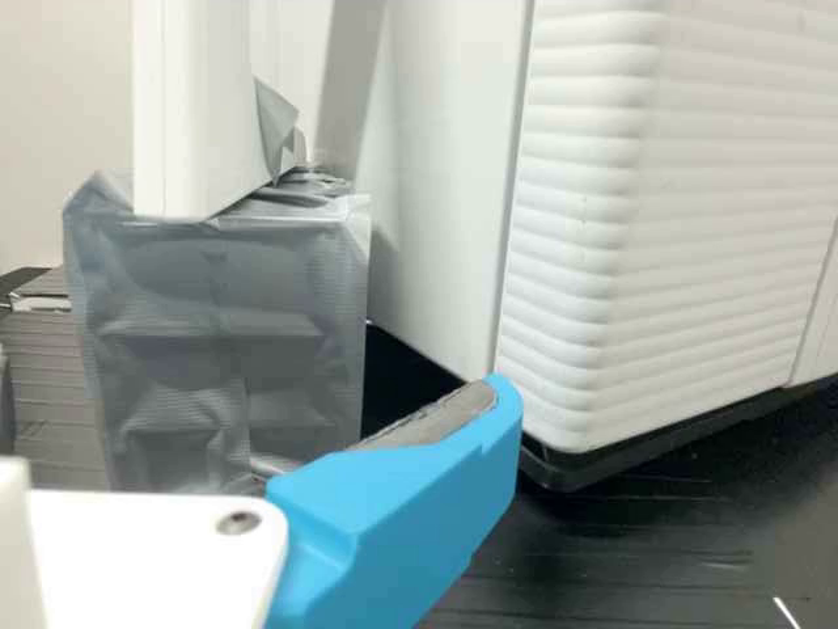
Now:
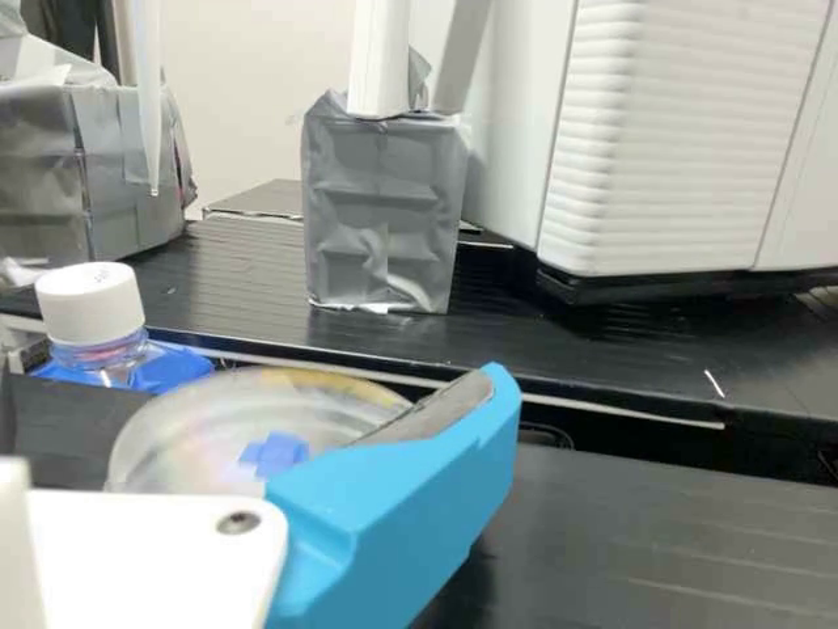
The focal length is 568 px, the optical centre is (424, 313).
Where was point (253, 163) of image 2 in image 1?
hidden
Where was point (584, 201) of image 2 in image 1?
[569, 341]
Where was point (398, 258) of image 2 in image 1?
[267, 429]
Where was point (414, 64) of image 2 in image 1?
[267, 109]
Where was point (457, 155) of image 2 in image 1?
[349, 265]
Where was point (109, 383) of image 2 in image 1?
out of view
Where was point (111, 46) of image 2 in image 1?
out of view
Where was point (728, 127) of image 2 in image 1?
[772, 205]
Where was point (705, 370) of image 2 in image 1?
[774, 596]
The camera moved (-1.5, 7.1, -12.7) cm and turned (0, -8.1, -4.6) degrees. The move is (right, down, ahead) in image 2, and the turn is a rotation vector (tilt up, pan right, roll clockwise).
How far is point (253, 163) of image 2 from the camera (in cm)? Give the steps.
Match in image 1: hidden, so can't triangulate
Depth ≈ 95.9 cm
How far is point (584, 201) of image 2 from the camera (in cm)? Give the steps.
Match in image 1: (569, 341)
Lens distortion: small
Corrected for the turn = (569, 341) rotated by (0, 8.1, 4.6) degrees = (655, 358)
Parallax in y = 358 − 201 = 157 px
Pixels from centre = 358 − 313 = 45 px
Depth = (focal length × move down − pixels from centre × move ahead) / parallax = (568 × 7.1 − 45 × (-12.7)) / 157 = (4032.8 − (-571.5)) / 157 = 4604.3 / 157 = 29.3 cm
